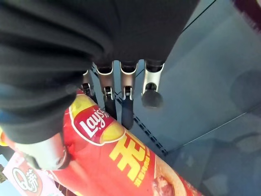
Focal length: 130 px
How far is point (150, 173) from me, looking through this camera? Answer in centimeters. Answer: 9.3
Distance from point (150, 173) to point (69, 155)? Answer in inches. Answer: 2.3
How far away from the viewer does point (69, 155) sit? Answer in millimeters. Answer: 81
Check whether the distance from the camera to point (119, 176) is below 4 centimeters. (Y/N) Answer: N
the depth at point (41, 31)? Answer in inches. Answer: 1.8
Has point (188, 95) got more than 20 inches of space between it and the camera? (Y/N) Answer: N
